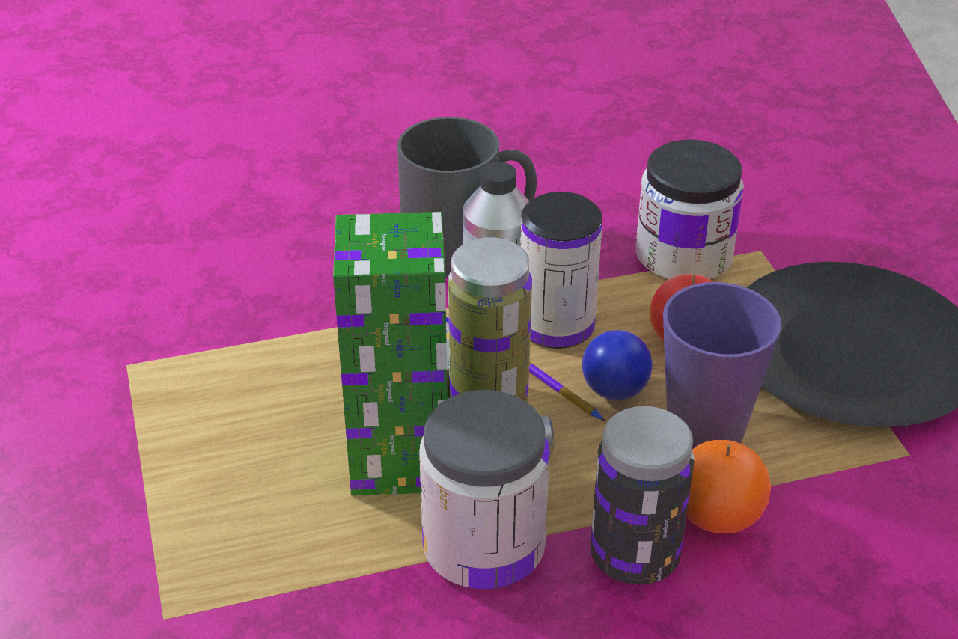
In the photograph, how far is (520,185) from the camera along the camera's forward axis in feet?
4.56

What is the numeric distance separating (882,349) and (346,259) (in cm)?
50.0

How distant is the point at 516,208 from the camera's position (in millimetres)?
1188

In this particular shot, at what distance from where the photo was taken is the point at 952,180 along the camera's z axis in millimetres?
1398

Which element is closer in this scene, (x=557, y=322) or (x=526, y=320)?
(x=526, y=320)

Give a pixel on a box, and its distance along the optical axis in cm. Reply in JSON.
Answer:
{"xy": [389, 342], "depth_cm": 97.4}

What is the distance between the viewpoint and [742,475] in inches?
39.61

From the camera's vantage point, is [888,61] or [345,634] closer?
[345,634]

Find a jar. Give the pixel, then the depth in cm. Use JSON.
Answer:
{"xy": [641, 494], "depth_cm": 94.0}

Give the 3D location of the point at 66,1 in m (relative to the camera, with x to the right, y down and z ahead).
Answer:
(-0.492, -0.380, 1.684)

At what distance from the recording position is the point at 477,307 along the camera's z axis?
1.04 m

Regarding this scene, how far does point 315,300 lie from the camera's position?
1252 mm

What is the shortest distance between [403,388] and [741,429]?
27.5 centimetres

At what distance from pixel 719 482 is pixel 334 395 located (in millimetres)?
332

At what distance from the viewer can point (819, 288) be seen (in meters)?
1.25

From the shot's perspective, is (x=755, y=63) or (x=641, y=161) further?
(x=755, y=63)

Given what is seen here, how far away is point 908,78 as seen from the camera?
1.55 metres

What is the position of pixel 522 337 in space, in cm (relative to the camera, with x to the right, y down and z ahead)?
(3.3, 1.3, 107.5)

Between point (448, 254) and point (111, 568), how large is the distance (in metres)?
0.41
